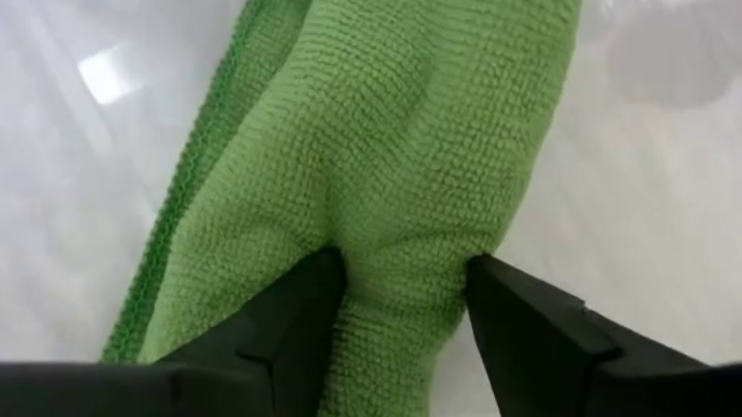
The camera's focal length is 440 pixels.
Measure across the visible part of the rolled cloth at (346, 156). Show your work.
Physical size ~ 8.2 cm
Opposite edges: (205, 101), (511, 221)
Size in the image = sqrt((511 - 205)**2 + (221 - 101)**2) = 329 px
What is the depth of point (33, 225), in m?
0.106
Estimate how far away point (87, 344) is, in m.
0.104
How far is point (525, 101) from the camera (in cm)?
9.5
